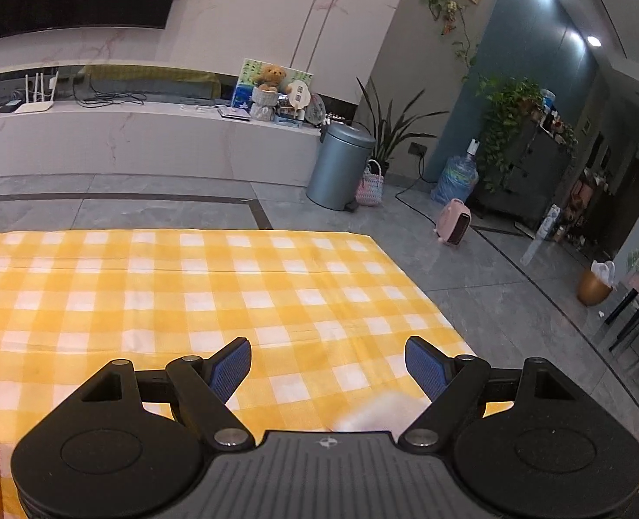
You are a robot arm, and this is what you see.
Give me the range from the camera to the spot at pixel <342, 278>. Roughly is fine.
The camera is 0.4 metres from the spot at pixel <342, 278>.
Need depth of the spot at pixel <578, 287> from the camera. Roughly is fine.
1.8 metres from the camera.
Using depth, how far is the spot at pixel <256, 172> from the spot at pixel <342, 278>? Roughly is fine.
It comes to 1.2 metres.
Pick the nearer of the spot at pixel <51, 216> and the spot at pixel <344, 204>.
The spot at pixel <51, 216>, it seems.
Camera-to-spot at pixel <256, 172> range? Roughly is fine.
Maybe 1.5 metres.
